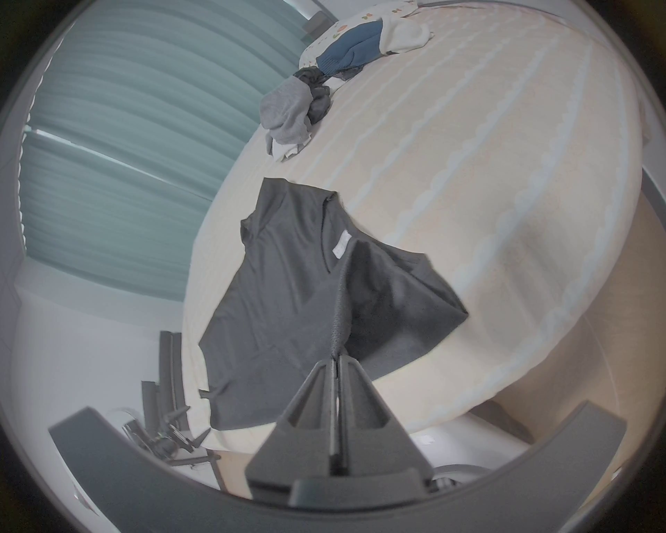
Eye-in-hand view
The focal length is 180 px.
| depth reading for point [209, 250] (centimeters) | 72 |
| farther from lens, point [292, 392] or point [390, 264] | point [292, 392] |
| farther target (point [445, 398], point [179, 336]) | point [179, 336] |
